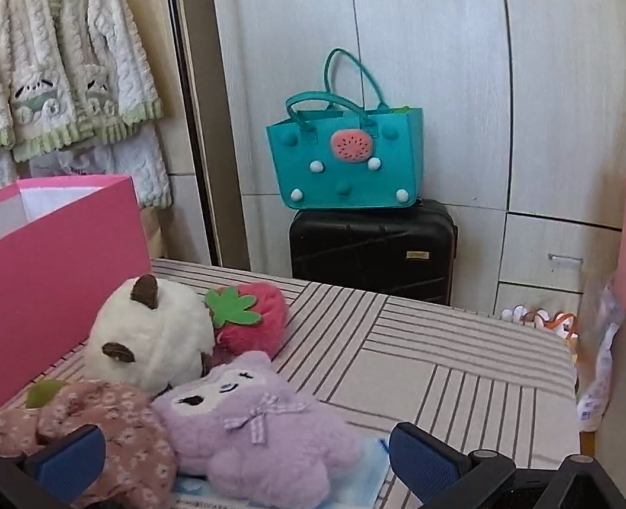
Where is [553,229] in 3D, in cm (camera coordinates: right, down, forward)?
(60.5, -8.4, 99.3)

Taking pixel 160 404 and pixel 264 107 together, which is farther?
pixel 264 107

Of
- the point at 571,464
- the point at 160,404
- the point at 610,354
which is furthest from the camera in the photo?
the point at 610,354

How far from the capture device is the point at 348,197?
94.2 centimetres

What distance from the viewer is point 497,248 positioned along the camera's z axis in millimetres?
1064

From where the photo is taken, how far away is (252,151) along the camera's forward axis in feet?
3.783

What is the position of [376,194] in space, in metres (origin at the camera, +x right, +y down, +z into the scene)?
(0.135, -0.128, 0.925)

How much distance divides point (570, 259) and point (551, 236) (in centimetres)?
8.2

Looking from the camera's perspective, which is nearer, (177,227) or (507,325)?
(507,325)

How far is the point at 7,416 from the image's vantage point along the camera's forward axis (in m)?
0.141

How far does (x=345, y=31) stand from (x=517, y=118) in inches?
17.37

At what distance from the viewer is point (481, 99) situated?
3.070 ft

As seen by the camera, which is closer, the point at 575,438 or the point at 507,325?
the point at 575,438

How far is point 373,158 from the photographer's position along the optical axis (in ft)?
2.918

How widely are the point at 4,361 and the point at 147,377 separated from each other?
125mm

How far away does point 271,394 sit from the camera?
18.5 centimetres

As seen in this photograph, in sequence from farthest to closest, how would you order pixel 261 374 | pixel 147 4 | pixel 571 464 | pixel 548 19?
pixel 147 4, pixel 548 19, pixel 261 374, pixel 571 464

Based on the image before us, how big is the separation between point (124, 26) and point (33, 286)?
109.2 centimetres

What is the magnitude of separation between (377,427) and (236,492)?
0.109 metres

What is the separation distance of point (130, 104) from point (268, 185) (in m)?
0.458

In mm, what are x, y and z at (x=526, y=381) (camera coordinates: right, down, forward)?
(147, 78, 266)

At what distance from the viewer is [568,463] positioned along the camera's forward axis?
0.082m

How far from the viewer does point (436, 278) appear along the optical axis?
2.983ft
